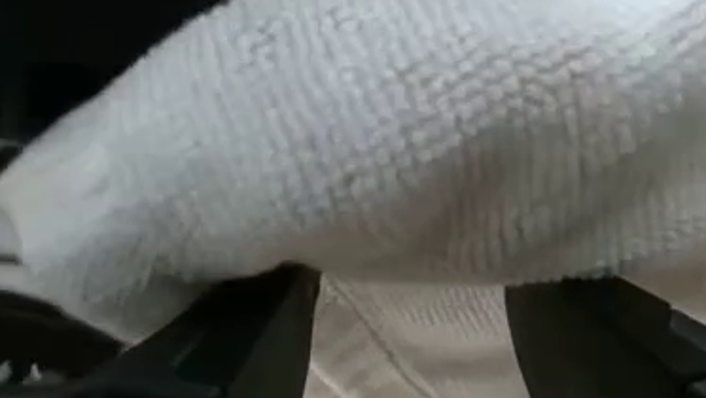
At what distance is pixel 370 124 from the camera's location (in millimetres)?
66

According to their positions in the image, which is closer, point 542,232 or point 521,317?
point 542,232

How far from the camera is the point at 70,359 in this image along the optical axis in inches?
14.65

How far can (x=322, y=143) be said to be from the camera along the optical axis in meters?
0.067

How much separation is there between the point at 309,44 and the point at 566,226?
0.126 feet

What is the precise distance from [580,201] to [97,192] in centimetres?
5.9

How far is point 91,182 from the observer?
7.6cm

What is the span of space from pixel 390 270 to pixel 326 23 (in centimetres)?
3.3

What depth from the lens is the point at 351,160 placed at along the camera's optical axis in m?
0.067

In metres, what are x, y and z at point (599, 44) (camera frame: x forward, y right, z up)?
(0.064, 0.026, 0.017)

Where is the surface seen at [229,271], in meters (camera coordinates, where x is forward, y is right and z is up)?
(0.080, -0.016, -0.009)

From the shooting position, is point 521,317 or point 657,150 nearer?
point 657,150

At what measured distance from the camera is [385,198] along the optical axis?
0.226 ft

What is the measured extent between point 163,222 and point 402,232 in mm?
29

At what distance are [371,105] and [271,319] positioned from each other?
2.8 cm

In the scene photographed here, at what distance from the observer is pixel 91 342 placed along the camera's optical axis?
14.83 inches

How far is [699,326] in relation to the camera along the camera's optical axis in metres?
0.071

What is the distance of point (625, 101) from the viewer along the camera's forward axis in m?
0.065

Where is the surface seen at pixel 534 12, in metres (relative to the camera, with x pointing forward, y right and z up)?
(0.065, 0.020, 0.020)

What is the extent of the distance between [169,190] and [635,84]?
5.4 centimetres
